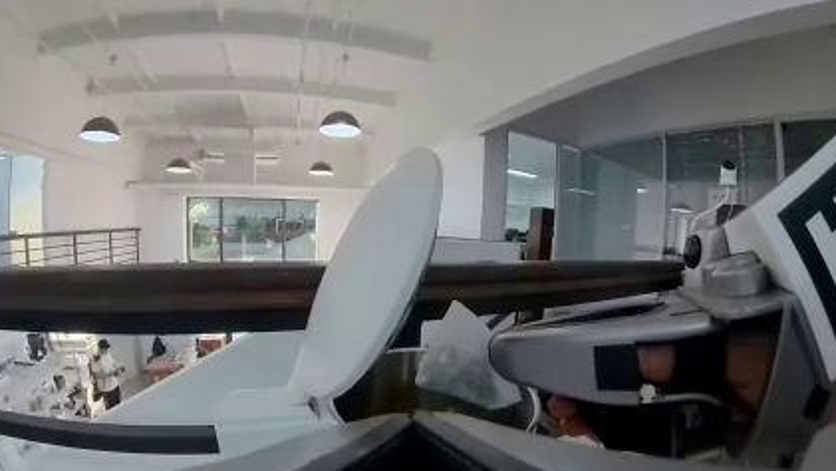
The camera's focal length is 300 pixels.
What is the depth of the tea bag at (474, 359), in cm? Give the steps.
Physical span ≈ 4.7 cm
Opposite edges: (462, 400), (487, 322)
Span in pixels = √((487 − 462)² + (400 − 322)²) = 82 px
Distance = focal length × physical span / span in pixels = 300 × 4.7 / 82 = 17.2 cm
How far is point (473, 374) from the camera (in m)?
0.16
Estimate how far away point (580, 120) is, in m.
3.20
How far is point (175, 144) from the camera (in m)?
4.96
